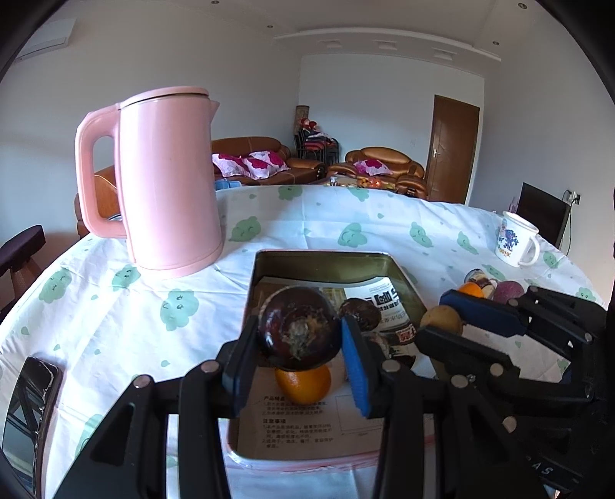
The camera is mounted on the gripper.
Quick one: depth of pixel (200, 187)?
0.26 meters, roughly.
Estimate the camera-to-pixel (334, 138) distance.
About 3.96 meters from the camera.
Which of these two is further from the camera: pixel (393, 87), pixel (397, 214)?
Pixel (393, 87) is farther.
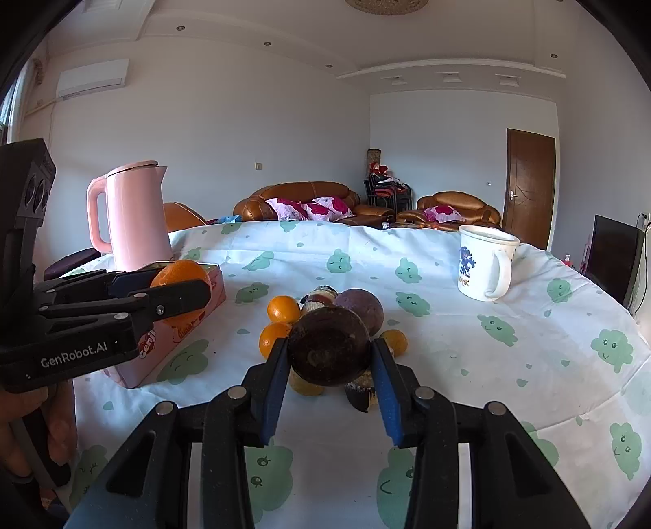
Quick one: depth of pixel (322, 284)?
0.37 meters, roughly.
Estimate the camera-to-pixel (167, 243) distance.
About 0.45 meters from the camera.
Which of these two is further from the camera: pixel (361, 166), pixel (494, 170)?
Pixel (361, 166) is farther.
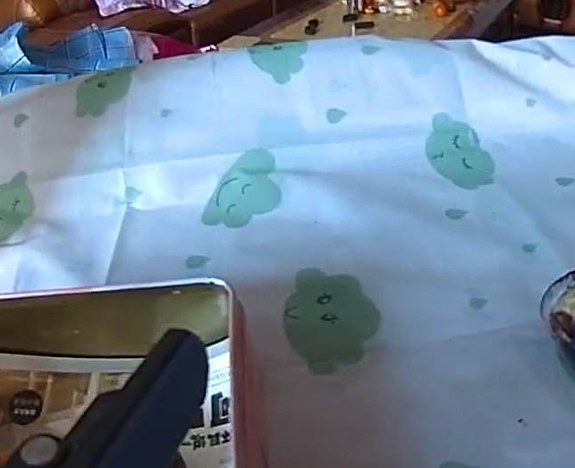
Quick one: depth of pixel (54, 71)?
1.27 meters, roughly.
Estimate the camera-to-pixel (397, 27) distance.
About 1.69 meters from the camera.
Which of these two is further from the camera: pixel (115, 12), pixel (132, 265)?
Pixel (115, 12) is farther.
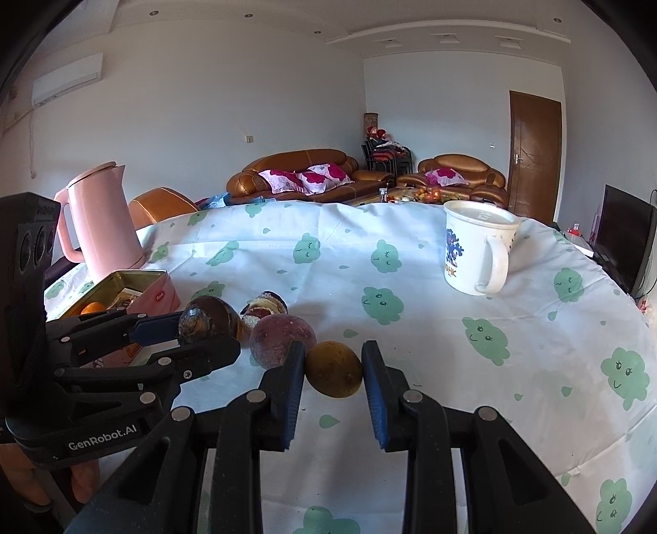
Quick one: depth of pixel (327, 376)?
0.11 meters, roughly.
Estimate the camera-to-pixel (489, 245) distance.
About 0.23 meters from the camera.
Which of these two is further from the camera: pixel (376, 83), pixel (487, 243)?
Pixel (376, 83) is farther.
